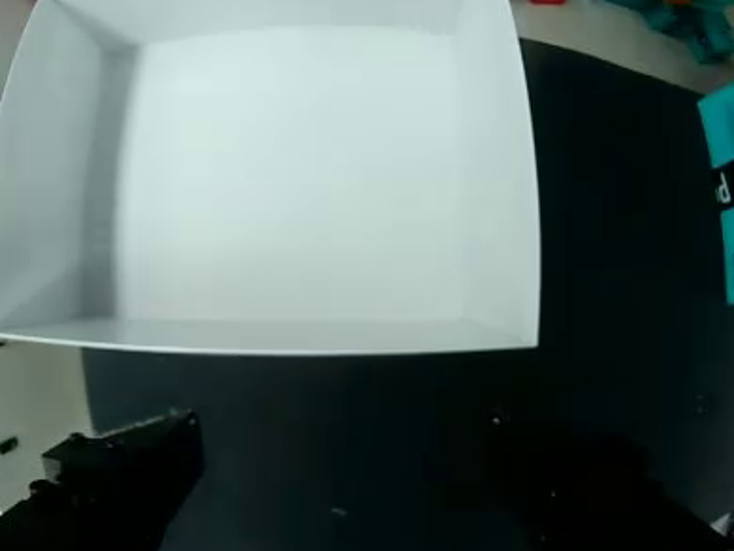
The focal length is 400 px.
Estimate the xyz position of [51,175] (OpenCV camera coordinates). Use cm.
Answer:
(-28.3, -9.3, 26.9)

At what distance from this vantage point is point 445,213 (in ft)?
1.15

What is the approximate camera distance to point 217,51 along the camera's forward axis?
0.33 m

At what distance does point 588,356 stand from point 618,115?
0.27 metres

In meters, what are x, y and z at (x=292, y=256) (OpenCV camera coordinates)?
(-0.064, -0.016, 0.341)

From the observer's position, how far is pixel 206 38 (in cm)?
33.2

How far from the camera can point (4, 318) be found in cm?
21.7

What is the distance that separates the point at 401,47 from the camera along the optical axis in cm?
34.7

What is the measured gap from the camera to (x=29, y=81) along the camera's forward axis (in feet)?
0.70

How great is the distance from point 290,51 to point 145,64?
0.516 ft

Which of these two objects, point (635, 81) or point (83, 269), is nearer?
point (83, 269)

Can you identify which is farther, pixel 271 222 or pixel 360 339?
pixel 271 222

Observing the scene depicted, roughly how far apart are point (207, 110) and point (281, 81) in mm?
75

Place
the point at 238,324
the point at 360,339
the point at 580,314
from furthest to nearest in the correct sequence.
the point at 580,314
the point at 238,324
the point at 360,339

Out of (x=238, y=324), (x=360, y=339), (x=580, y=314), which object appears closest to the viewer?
(x=360, y=339)

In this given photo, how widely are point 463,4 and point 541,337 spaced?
0.32 m

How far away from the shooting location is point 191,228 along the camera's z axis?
13.16 inches

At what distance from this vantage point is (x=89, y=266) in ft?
1.07

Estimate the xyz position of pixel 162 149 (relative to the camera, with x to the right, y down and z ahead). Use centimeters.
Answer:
(-19.3, -12.2, 33.1)

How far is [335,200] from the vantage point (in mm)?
343

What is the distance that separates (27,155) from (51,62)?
0.09m

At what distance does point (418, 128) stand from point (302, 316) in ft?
0.66
